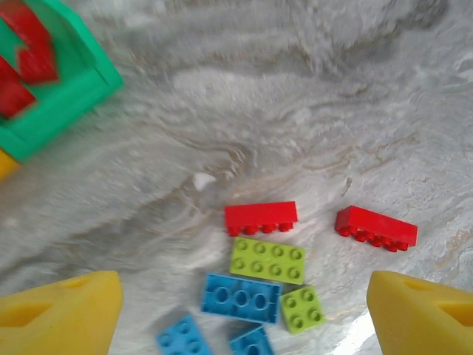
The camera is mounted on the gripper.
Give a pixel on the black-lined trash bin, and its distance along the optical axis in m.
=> not in view
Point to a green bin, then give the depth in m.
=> (x=66, y=92), 0.262 metres
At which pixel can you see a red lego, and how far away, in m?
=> (x=261, y=217), 0.252 metres
